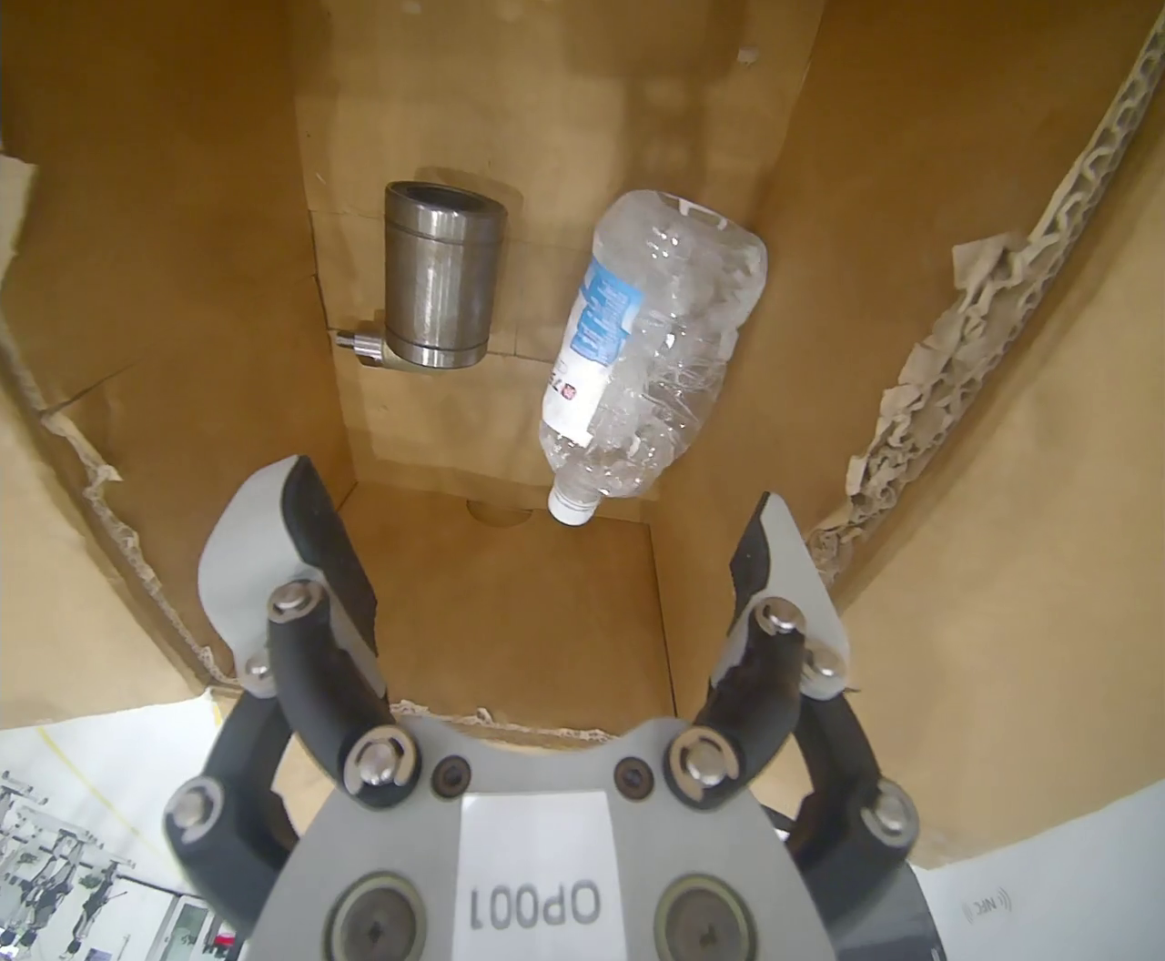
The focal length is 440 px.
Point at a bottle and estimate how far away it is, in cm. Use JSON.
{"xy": [673, 281], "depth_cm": 18.5}
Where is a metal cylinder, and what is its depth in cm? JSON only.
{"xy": [442, 235], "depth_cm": 17.2}
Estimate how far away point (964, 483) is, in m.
0.09
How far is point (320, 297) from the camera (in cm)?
24.1
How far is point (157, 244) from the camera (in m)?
0.13
